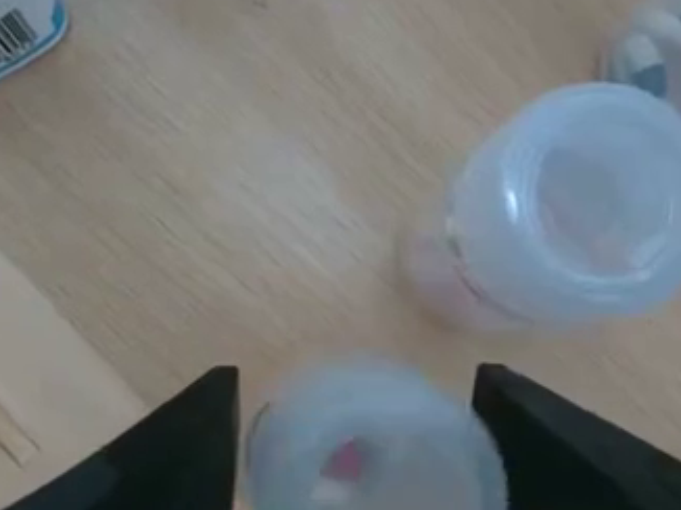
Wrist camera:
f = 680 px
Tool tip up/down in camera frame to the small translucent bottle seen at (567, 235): Up.
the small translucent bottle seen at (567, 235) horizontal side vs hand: Right.
